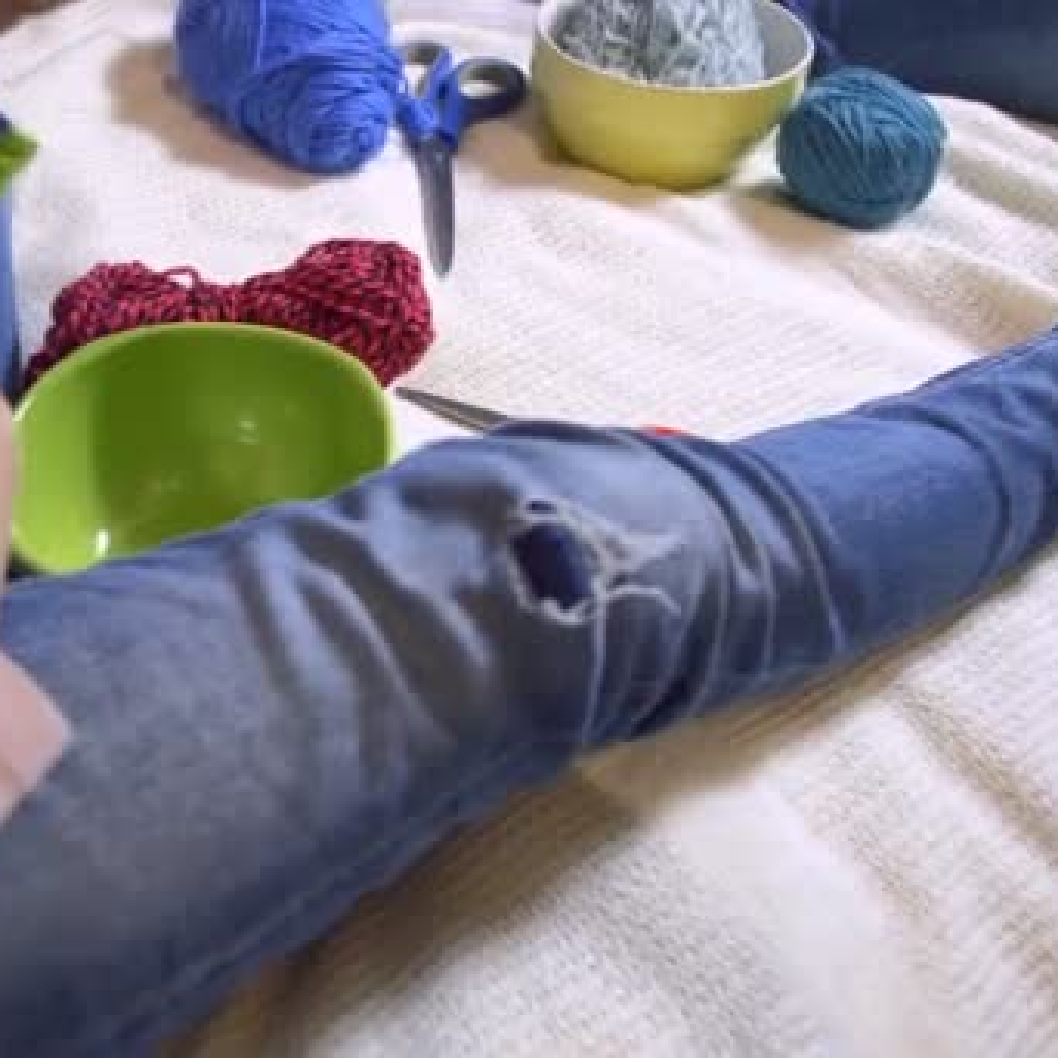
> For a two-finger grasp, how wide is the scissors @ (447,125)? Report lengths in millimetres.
58 millimetres
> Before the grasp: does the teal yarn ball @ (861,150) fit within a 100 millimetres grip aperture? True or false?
true
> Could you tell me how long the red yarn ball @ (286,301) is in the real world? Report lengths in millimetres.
171 millimetres
